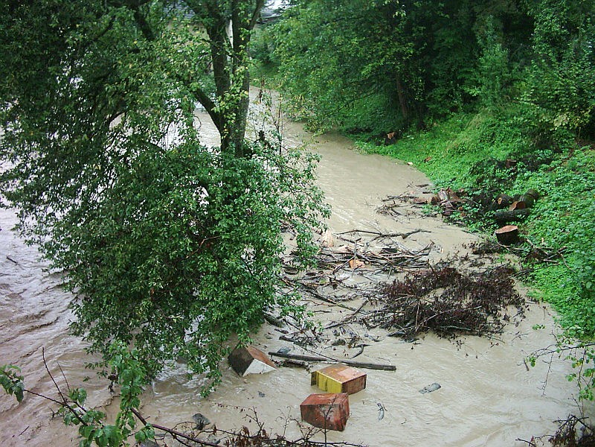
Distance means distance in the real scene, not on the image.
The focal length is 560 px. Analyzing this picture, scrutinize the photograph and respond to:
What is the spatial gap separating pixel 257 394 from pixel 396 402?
146 cm

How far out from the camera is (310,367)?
21.3 feet

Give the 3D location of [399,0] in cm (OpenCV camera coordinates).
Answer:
(277, -608, 1541)

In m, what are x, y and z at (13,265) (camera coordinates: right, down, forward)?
(-4.66, 0.69, 9.26)

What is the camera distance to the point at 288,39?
1227cm

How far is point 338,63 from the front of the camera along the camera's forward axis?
1591cm

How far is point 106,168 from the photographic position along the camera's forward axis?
20.0ft

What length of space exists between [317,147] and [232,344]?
11071 mm

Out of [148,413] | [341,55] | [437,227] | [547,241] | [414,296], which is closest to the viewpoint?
[148,413]

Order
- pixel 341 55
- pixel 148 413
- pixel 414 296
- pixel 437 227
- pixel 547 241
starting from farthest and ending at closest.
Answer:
pixel 341 55 > pixel 437 227 > pixel 547 241 > pixel 414 296 > pixel 148 413

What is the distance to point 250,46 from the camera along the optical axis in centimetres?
725

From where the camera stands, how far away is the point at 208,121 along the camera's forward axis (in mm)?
19703

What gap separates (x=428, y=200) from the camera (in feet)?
40.6

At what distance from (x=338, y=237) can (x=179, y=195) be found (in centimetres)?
528

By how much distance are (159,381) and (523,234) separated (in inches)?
261

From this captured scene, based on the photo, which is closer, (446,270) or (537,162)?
(446,270)

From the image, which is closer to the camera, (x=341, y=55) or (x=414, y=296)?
(x=414, y=296)

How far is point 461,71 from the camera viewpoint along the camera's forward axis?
51.6ft

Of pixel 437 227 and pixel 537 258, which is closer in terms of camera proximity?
pixel 537 258

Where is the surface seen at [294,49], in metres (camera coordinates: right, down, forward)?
(-0.07, -4.66, 15.16)

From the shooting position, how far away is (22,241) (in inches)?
402

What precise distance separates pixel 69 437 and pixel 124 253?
179 centimetres

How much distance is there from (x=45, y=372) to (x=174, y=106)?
10.9ft
